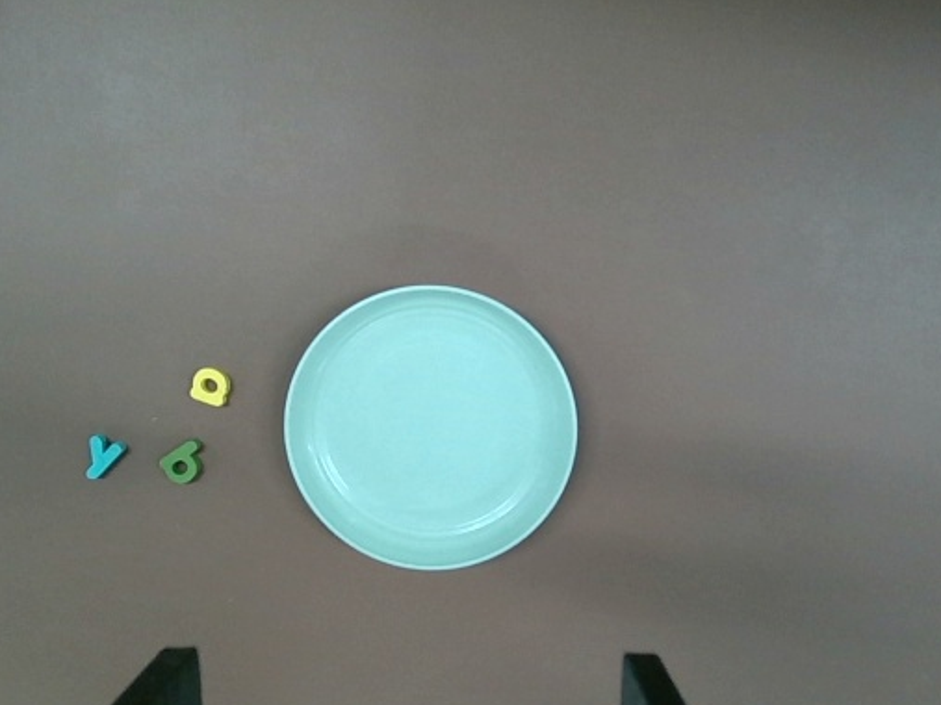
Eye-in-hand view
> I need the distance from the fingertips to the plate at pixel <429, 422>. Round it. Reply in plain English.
The distance from the fingertips to the plate at pixel <429, 422> is 35 cm.
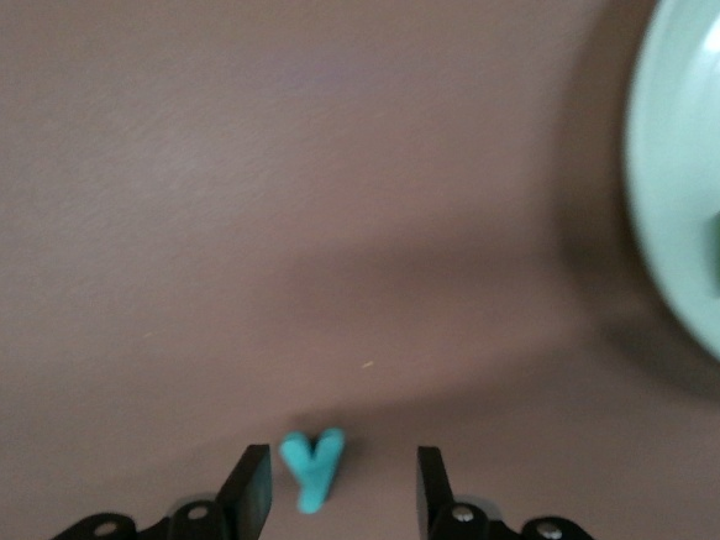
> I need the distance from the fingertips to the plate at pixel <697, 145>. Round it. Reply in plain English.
The distance from the fingertips to the plate at pixel <697, 145> is 17 cm.
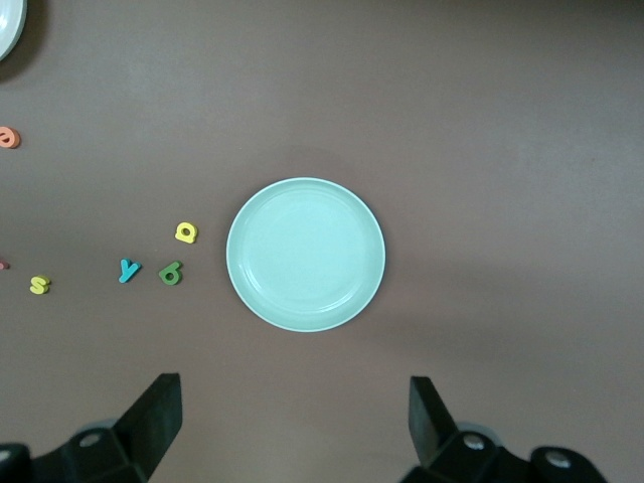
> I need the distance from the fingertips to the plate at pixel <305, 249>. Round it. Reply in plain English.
The distance from the fingertips to the plate at pixel <305, 249> is 34 cm.
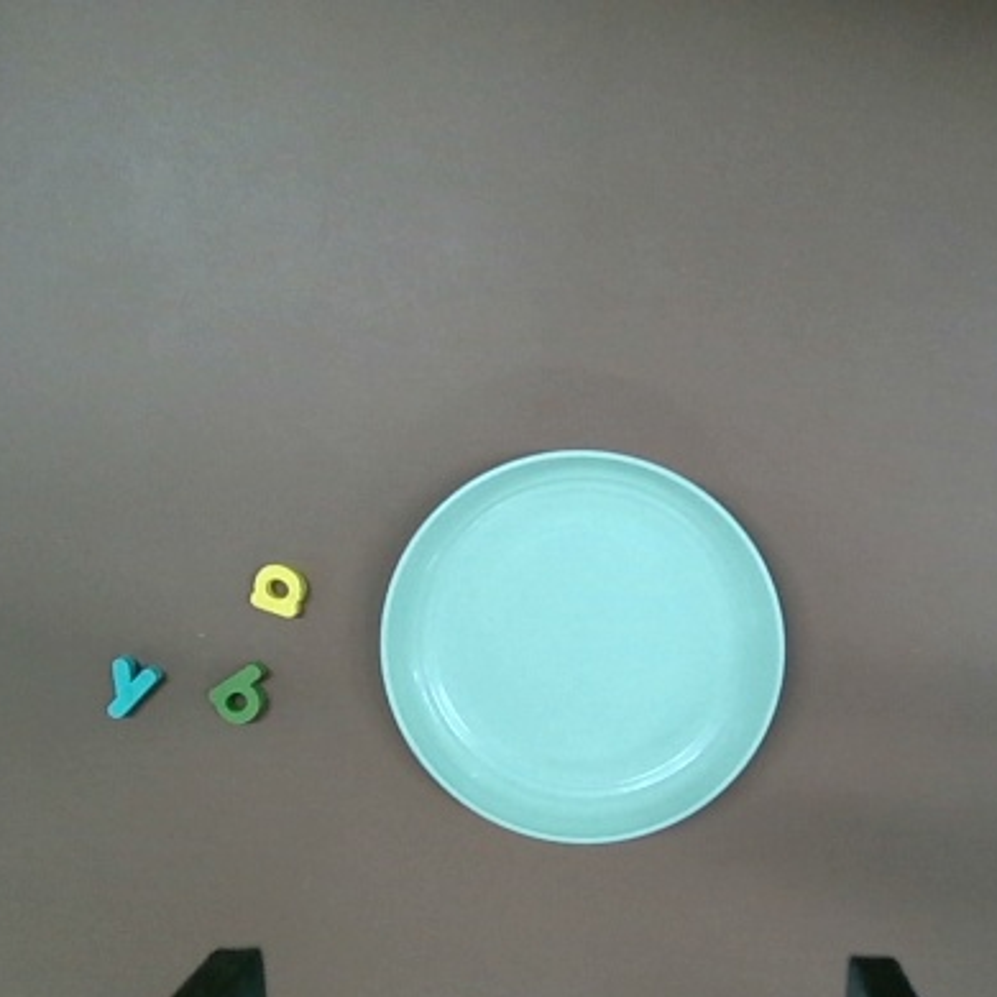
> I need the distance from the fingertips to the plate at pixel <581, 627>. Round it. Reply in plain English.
The distance from the fingertips to the plate at pixel <581, 627> is 34 cm.
